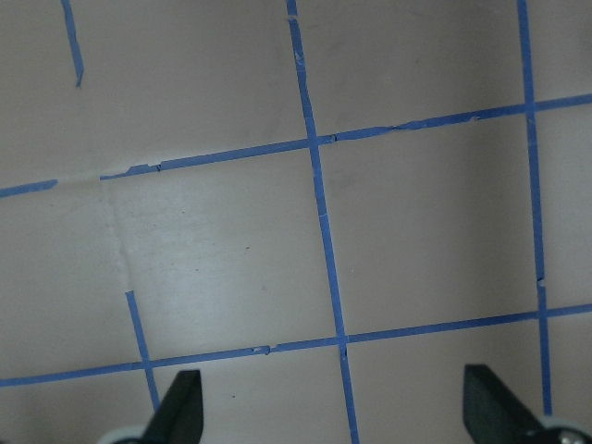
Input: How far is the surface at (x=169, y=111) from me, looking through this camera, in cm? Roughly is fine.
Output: Around 48 cm
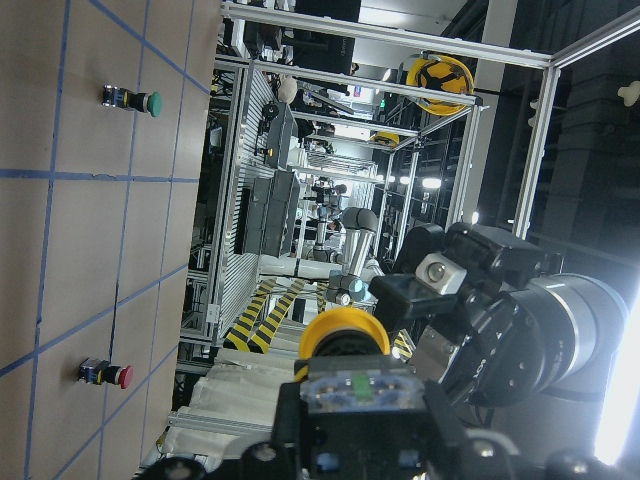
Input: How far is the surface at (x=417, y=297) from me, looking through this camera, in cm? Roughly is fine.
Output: Around 20 cm
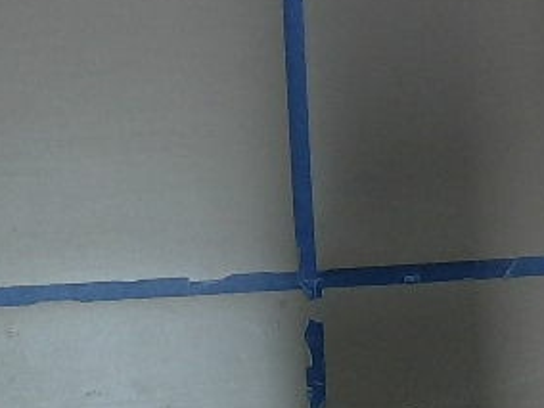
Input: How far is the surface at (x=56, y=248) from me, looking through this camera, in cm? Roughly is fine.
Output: Around 46 cm
